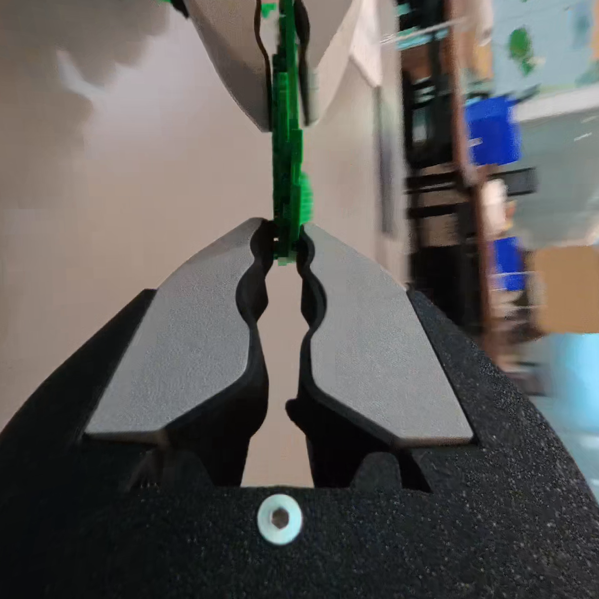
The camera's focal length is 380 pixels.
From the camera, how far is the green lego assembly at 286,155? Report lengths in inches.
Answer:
4.4 inches
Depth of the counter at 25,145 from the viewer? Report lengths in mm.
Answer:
143 millimetres
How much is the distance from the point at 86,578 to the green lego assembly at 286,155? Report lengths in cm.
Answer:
10.1 centimetres
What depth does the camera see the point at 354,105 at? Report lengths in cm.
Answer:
50.4 centimetres
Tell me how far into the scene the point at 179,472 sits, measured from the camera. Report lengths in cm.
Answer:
6.0 centimetres
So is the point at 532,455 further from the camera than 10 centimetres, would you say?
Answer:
nope
